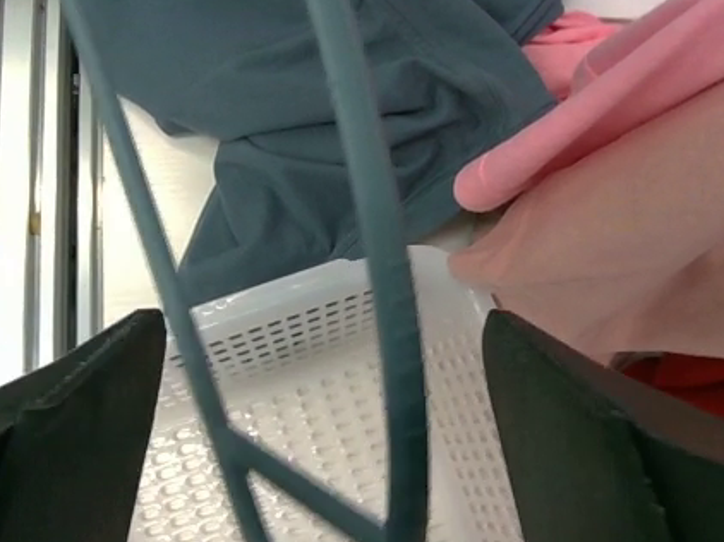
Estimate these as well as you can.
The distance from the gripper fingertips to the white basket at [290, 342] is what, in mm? Something like 231 millimetres.
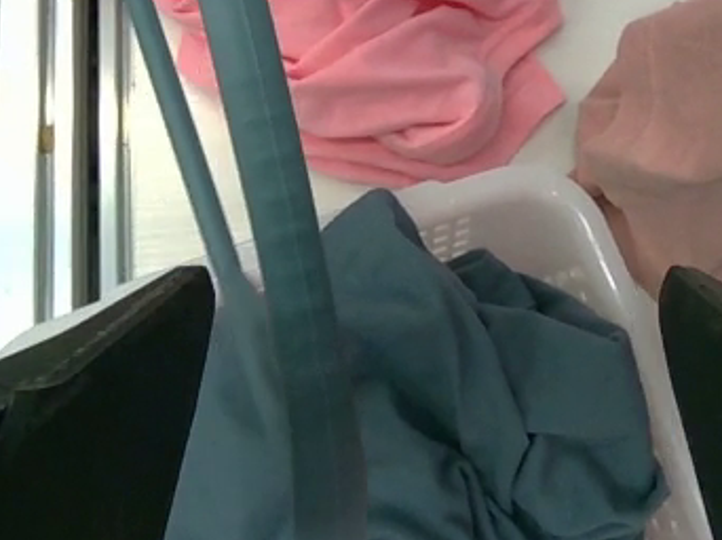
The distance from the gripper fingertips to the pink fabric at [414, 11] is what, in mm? Something like 281 millimetres.
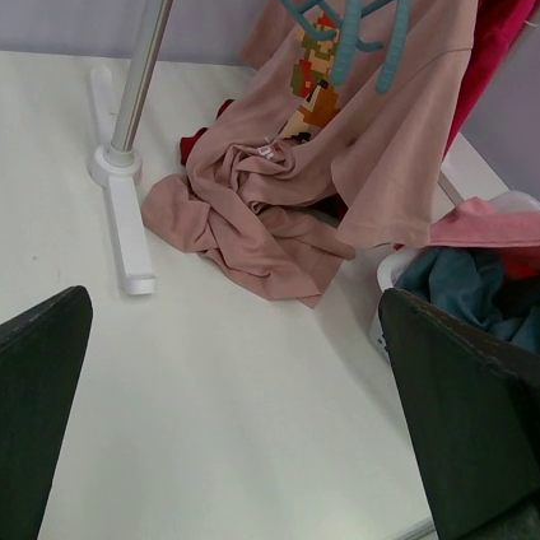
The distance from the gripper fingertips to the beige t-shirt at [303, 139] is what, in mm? Something like 403 millimetres.
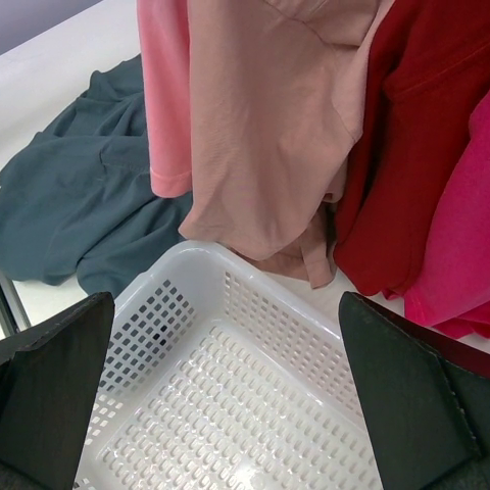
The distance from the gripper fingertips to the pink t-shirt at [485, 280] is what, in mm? Something like 214 millimetres.
